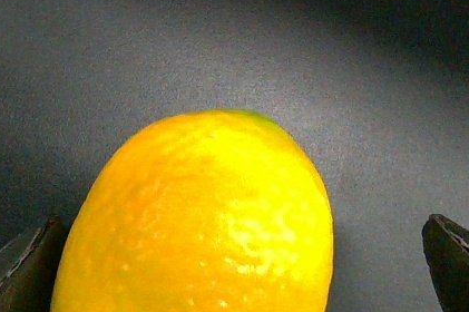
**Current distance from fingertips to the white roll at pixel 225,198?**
The camera can't see the white roll from here.

**Check whether the camera can see a lemon.**
yes

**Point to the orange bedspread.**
I can't find the orange bedspread in this picture.

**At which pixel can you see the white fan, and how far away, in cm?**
I can't spot any white fan.

